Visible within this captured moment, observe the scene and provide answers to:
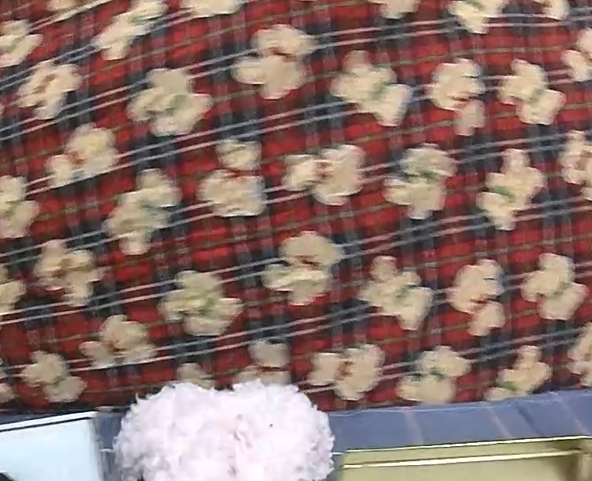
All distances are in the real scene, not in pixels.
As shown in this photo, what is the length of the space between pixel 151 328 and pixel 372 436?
249mm

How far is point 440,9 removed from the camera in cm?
46.7

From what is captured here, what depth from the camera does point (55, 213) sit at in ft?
1.528

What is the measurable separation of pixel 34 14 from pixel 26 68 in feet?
0.250

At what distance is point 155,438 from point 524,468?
0.288m

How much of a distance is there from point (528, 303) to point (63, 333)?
0.511 metres

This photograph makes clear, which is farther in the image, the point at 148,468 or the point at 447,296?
the point at 447,296

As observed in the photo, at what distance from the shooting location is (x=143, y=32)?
463mm

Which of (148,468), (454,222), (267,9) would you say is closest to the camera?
(148,468)

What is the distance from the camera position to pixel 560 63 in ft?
1.546

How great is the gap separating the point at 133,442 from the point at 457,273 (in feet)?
1.432

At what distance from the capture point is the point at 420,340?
49.9 cm

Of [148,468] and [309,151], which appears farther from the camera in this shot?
[309,151]

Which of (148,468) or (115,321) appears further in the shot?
(115,321)

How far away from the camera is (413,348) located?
50.0 cm

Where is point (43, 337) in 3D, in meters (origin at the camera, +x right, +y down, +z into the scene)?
(-0.281, 0.099, 0.484)

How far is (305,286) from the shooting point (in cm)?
48.5

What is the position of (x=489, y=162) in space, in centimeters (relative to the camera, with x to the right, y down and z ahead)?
(20.2, -9.0, 48.3)

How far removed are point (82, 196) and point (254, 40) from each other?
23.3 centimetres

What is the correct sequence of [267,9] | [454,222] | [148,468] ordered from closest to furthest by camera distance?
[148,468]
[267,9]
[454,222]

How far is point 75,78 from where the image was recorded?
0.463 metres

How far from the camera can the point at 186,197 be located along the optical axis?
0.470m

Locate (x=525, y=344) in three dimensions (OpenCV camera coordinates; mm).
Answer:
(258, 99, 493)
